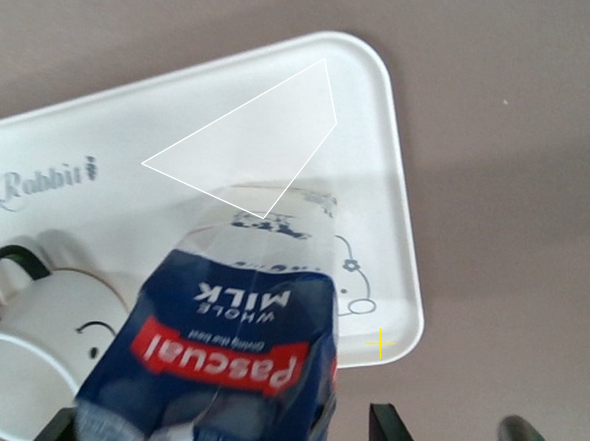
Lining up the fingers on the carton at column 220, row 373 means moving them one millimetre to the left and twenty-five millimetres up.
